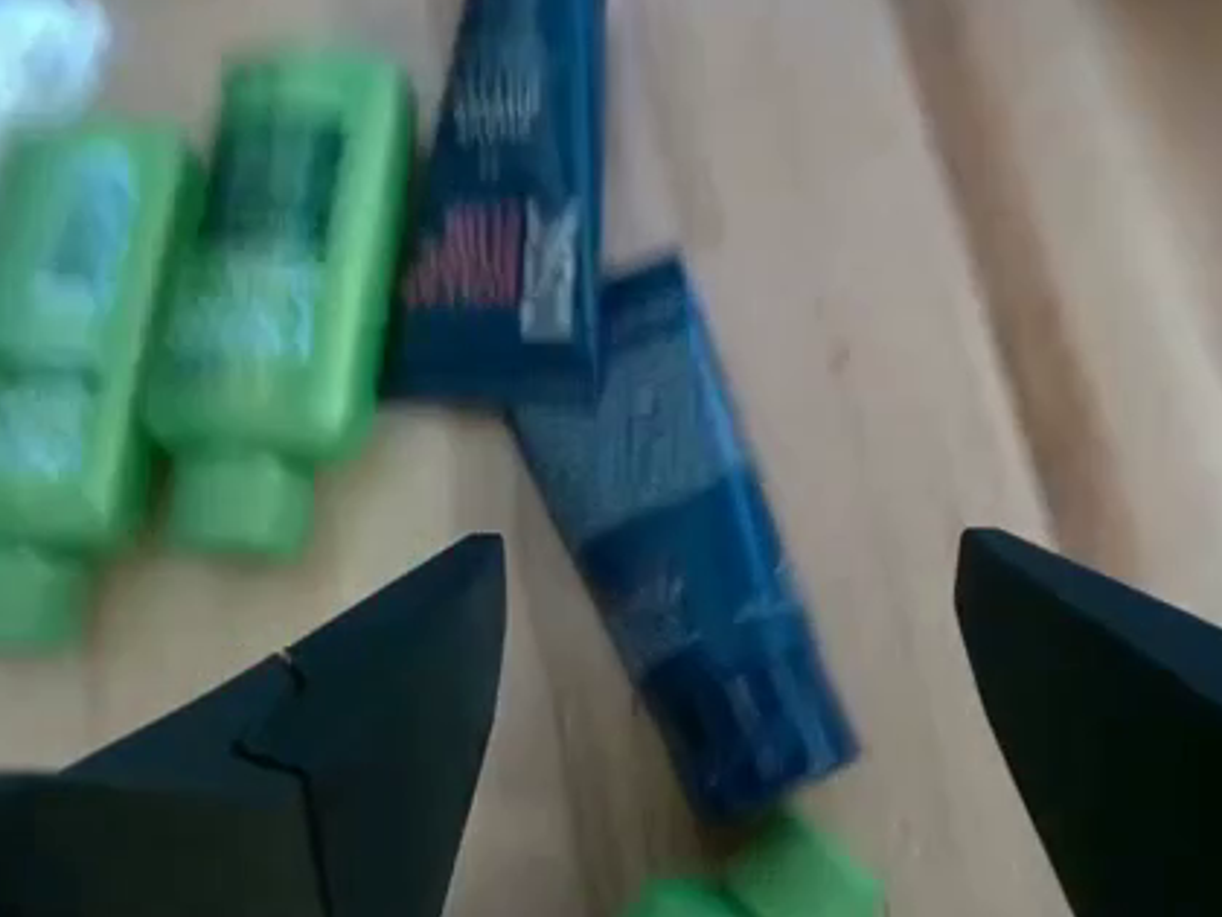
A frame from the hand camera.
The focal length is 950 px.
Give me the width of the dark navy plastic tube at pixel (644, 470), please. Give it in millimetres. 32
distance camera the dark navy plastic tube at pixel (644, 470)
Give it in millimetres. 160
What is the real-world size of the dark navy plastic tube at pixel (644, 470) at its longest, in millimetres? 75
